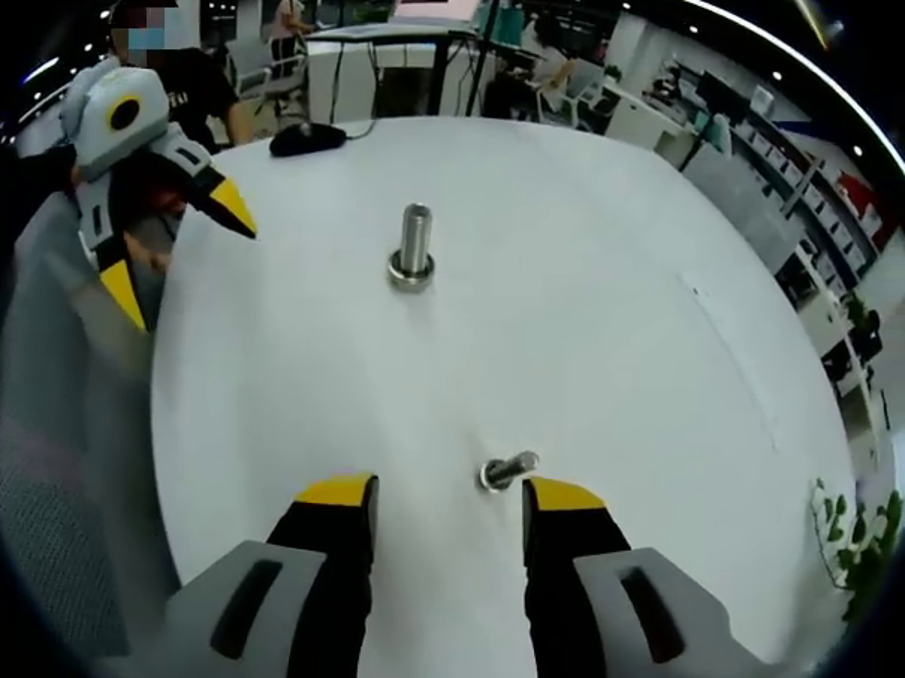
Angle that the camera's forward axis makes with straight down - 34°
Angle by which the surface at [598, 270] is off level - 0°
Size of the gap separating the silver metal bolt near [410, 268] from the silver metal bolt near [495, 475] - 5.3 inches
